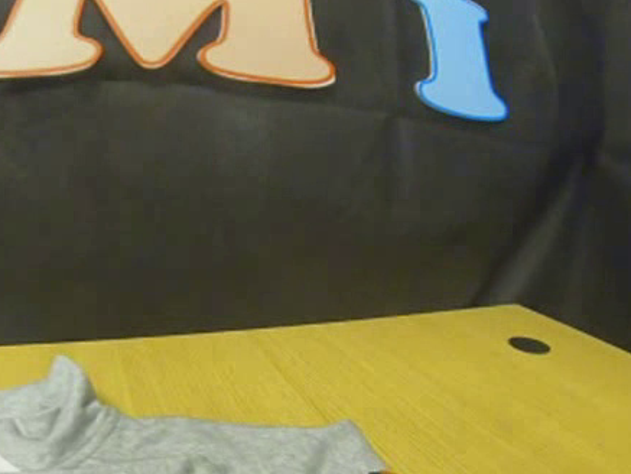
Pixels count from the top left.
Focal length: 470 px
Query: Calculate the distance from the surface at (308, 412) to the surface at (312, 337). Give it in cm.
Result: 16 cm
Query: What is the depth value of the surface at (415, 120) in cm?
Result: 53 cm
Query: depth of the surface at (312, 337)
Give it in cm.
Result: 48 cm
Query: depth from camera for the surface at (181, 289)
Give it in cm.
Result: 45 cm
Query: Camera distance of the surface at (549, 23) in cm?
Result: 59 cm
